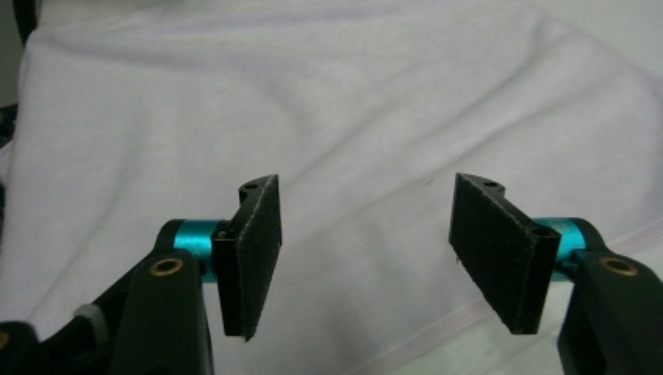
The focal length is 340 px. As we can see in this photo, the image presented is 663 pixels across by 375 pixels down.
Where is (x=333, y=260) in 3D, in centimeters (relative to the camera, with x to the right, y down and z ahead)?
(0.1, 3.2, 14.8)

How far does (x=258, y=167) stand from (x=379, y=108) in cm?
7.9

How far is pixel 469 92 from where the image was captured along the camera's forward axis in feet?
0.682

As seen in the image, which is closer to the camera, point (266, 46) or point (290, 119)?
point (290, 119)

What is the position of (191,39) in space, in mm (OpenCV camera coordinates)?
(-111, -117, 269)

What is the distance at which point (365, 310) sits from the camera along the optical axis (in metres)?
0.134

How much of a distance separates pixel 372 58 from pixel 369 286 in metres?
0.163

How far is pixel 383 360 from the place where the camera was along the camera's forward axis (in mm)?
123

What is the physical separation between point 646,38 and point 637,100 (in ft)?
0.250

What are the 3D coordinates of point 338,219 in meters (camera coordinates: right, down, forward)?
(0.003, 0.015, 0.159)

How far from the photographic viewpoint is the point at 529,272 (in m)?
0.069

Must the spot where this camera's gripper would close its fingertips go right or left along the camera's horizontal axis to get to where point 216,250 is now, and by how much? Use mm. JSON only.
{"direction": "left", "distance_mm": 32}

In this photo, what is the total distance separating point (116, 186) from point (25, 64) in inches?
6.86

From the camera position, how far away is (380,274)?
0.467ft

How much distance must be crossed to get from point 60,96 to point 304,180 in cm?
19.5

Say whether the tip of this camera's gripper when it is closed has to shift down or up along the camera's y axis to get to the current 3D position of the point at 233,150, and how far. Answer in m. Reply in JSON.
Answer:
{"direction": "up", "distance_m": 0.027}

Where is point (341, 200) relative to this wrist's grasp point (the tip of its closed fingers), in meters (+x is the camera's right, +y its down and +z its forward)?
(-0.004, 0.000, 0.053)

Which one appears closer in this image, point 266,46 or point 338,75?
point 338,75

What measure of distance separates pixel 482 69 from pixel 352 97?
8.9cm

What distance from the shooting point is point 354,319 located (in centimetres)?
13.2

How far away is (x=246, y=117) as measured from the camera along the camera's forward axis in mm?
208

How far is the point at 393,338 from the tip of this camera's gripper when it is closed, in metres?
0.055

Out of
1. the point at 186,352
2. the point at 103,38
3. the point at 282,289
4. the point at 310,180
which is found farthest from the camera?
the point at 103,38

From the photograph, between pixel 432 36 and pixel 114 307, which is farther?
pixel 432 36

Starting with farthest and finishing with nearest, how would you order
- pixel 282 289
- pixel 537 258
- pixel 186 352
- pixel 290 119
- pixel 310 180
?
pixel 290 119 → pixel 310 180 → pixel 282 289 → pixel 537 258 → pixel 186 352

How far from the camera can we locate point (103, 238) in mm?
163

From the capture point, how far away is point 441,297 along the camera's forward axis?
0.135m
